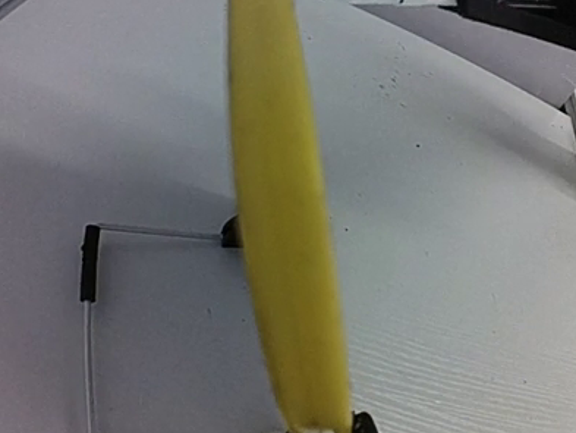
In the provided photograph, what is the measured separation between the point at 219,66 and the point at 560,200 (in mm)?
412

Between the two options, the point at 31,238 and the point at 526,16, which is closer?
the point at 526,16

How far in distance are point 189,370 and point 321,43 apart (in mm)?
401

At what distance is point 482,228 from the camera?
458 millimetres

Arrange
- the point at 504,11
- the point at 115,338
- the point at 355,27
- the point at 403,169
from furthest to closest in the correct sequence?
the point at 355,27 > the point at 403,169 > the point at 115,338 > the point at 504,11

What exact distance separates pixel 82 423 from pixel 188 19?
1.373 feet

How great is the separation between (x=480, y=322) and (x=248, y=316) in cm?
19.6

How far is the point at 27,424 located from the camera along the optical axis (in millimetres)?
259

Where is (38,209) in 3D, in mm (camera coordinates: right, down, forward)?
(-186, -3, 342)

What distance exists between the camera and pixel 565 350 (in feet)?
1.31

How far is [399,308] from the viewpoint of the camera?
1.250ft

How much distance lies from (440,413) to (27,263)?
31.2cm

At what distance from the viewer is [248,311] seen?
346mm

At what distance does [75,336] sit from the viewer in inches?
11.84

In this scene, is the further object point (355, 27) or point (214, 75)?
point (355, 27)

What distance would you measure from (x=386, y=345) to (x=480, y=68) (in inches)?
17.90

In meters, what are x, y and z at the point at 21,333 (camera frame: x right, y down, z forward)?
(-0.174, 0.078, 0.289)

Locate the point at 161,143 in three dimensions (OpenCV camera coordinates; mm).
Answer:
(-107, -60, 409)

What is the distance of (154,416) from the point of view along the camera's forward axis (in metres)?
0.29

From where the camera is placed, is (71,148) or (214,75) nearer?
(71,148)

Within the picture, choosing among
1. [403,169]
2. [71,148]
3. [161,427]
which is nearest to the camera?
[161,427]

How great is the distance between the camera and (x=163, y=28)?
495 millimetres

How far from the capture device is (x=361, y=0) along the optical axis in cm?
15.5
